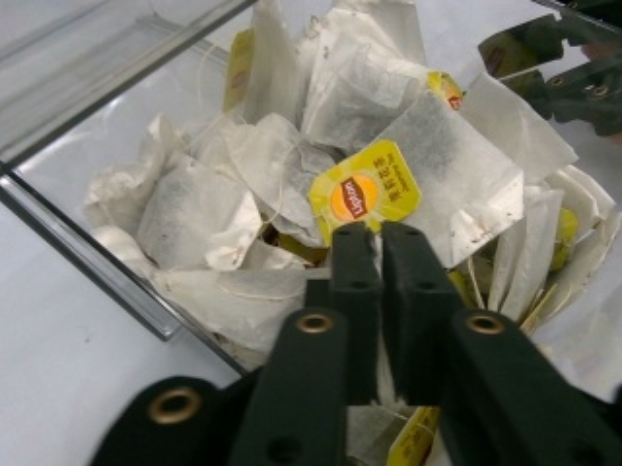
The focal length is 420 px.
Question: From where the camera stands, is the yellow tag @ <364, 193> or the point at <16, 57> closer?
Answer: The yellow tag @ <364, 193>.

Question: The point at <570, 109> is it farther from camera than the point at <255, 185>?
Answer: Yes.

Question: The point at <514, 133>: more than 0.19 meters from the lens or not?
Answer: No.

